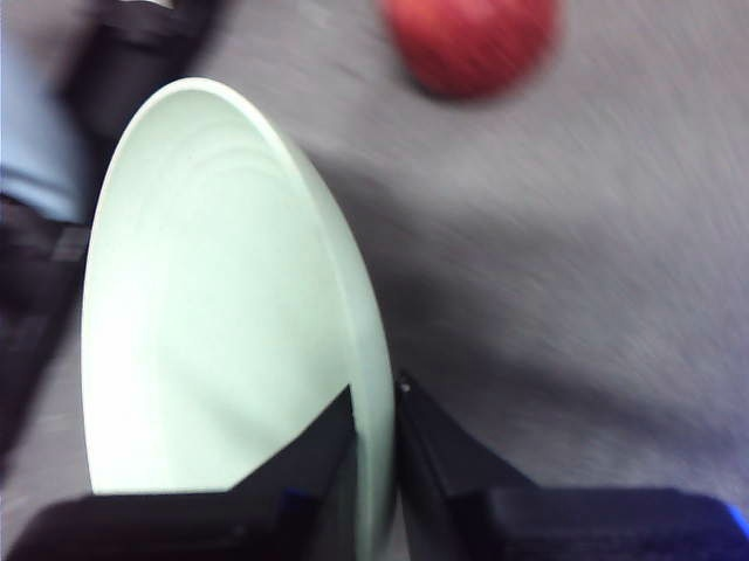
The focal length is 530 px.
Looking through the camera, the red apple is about 8 inches away.
